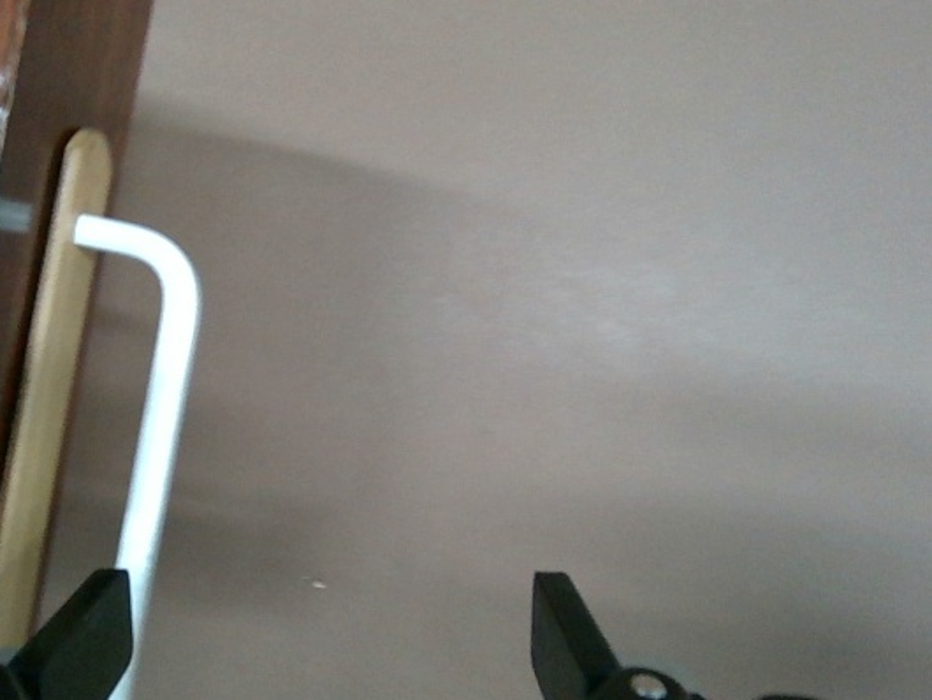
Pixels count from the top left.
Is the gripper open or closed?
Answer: It's open
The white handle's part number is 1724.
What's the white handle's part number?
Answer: 1724
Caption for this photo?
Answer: Robot gripper near a white handle
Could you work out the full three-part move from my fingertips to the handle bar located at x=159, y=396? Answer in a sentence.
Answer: Head 0.041 m left, 0.051 m up and 0.004 m forward.
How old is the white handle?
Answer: The photo can't tell me how old the white handle is.
